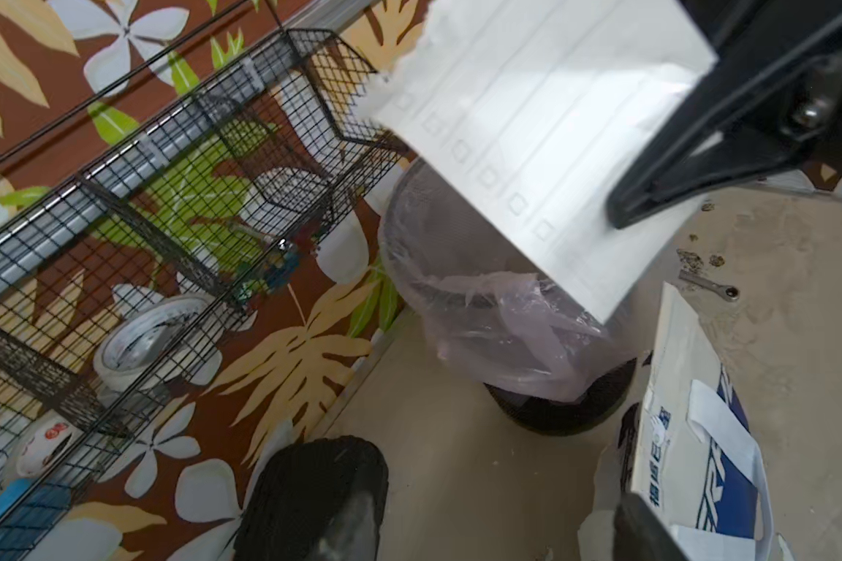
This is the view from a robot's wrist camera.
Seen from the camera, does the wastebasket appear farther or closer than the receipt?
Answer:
farther
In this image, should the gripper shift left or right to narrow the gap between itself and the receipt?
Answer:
right
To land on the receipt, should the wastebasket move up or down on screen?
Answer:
up
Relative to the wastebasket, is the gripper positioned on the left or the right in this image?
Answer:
left
